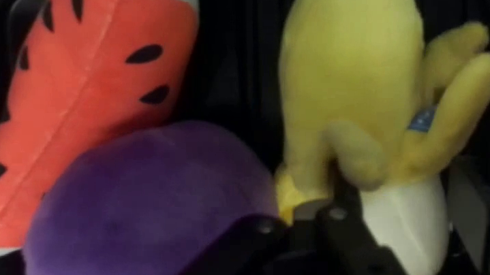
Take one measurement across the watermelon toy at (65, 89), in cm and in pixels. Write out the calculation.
Physical span ~ 5.0 cm
Edges: (14, 69), (151, 125)
Apparent span = sqrt((151 - 14)**2 + (125 - 69)**2) = 148 px
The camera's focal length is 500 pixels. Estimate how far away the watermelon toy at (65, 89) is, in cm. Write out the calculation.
Distance from the camera = focal length * physical span / apparent span = 500 * 5.0 / 148 = 16.9 cm
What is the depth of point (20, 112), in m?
0.17
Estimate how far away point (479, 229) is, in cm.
13.7
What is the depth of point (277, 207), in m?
0.18
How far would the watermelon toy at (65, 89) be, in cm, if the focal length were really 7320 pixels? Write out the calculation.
Distance from the camera = focal length * physical span / apparent span = 7320 * 5.0 / 148 = 247.3 cm
